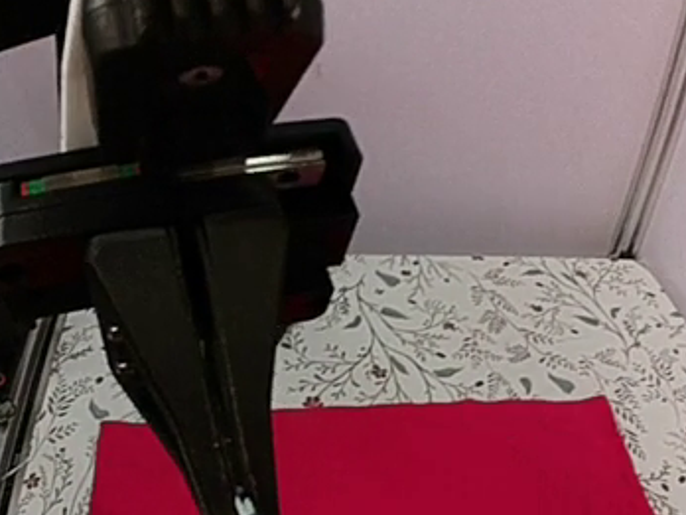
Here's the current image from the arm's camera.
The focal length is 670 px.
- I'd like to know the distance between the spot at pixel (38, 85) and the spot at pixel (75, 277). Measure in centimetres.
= 62.0
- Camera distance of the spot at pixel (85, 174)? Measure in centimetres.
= 15.1
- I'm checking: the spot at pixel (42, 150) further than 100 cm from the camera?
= no
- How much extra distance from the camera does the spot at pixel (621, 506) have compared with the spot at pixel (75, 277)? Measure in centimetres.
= 35.4
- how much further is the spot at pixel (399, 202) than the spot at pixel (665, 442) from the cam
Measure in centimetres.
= 24.7
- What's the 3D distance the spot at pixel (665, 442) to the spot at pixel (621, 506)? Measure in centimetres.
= 10.2
